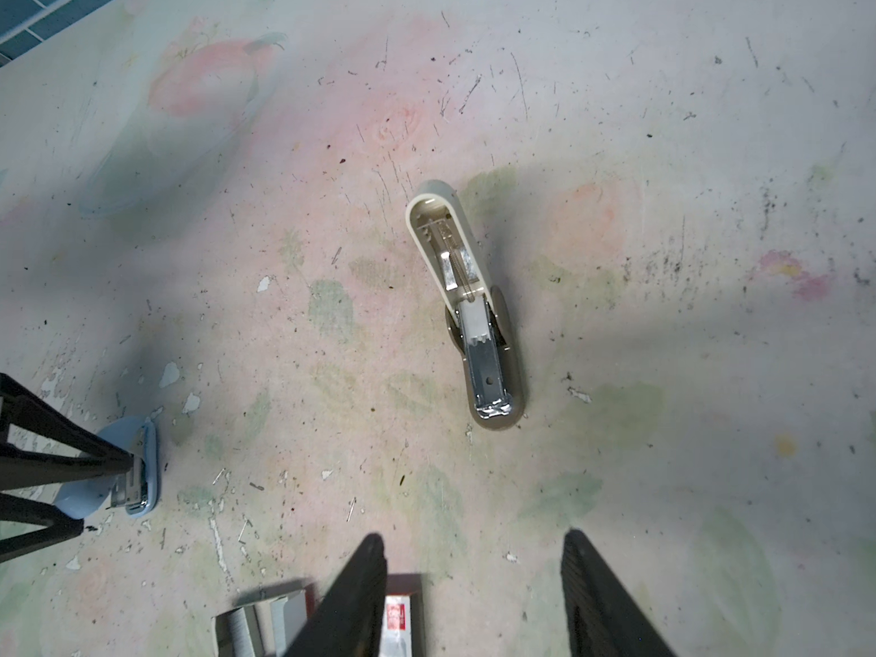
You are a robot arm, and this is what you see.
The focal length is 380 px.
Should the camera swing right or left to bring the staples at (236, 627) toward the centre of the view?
Left.
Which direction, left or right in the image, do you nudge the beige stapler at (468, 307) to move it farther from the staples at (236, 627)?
Right.
